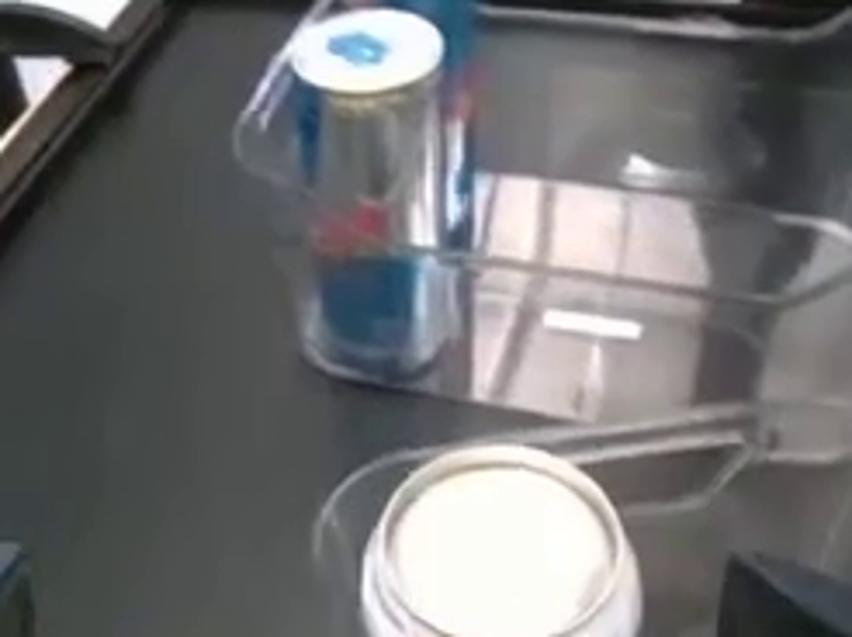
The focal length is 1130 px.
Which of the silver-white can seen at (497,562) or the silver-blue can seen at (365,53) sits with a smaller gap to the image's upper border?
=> the silver-blue can
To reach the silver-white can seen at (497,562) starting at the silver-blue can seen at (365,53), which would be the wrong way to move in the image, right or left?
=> left
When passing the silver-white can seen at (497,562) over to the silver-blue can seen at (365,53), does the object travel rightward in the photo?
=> no
